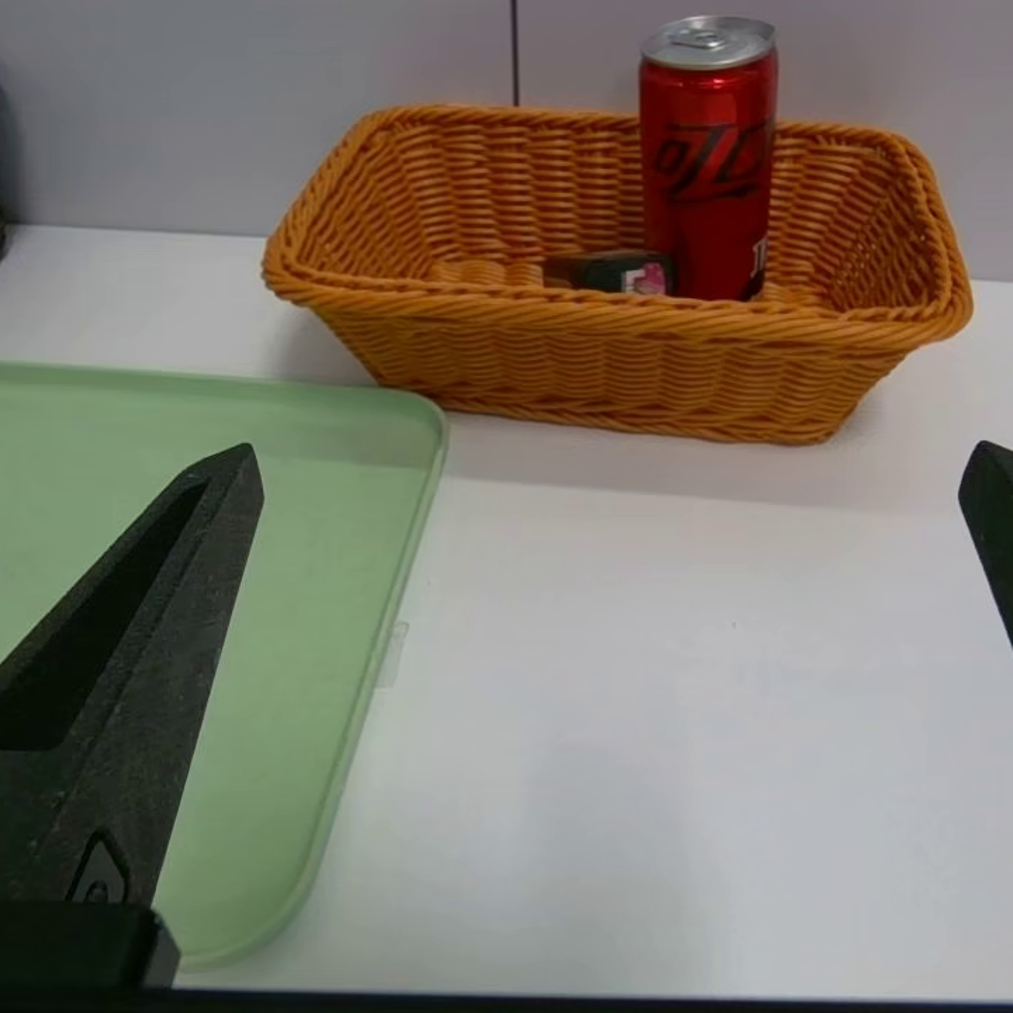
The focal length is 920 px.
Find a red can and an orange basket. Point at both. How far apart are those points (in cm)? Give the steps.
Red can: pixel (706, 54), depth ≈ 35.4 cm
Orange basket: pixel (456, 192), depth ≈ 51.7 cm
Offset in the image plane ≈ 11.1 cm
Depth offset = 51.7 − 35.4 = 16.3 cm
Distance = √(offset in the image plane² + depth offset²) = √(11.1² + 16.3²) = 19.7 cm
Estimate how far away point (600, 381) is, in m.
0.409
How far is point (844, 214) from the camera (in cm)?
48.7
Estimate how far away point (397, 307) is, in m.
0.363
